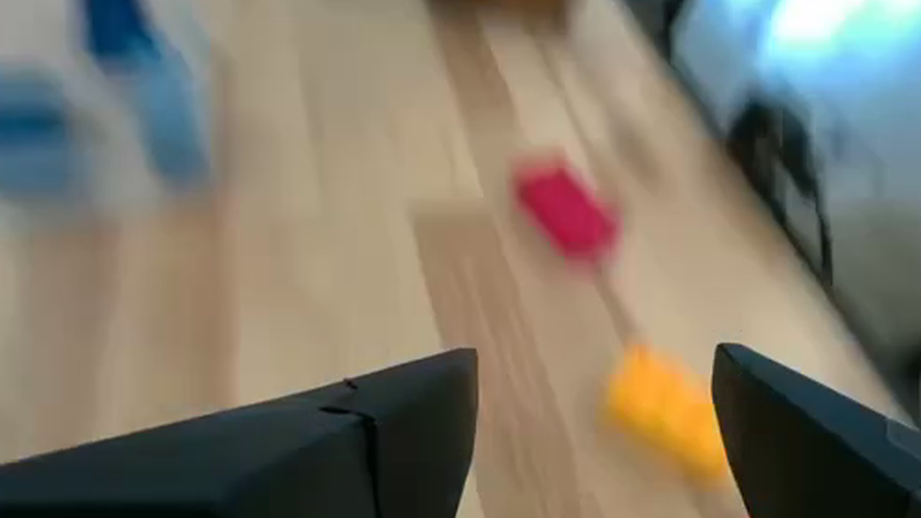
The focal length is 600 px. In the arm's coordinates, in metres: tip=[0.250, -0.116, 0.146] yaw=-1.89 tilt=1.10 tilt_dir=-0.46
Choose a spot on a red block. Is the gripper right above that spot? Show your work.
Red block: pixel (578, 223)
Spot straight below the gripper: below the picture
Offset right in the picture ≈ 0.046 m
Offset up in the picture ≈ 0.188 m
Picture right, in the arm's axes = (cos(yaw), sin(yaw)) = (cos(-1.89), sin(-1.89)) = (-0.314, -0.949)
Picture up, in the arm's axes = (-sin(yaw), cos(yaw)) = (0.949, -0.314)
Move = offset right × picture right + offset up × picture up = 0.046 × (-0.314, -0.949) + 0.188 × (0.949, -0.314) = (0.164, -0.103) m
Goal = tip + move = (0.250, -0.116) + (0.164, -0.103) = (0.414, -0.219) m
Distance to move = √(0.164² + (-0.103)²) = 0.194 m
Lined up (within 0.02 m)? 0.194 ≥ 0.02, so no
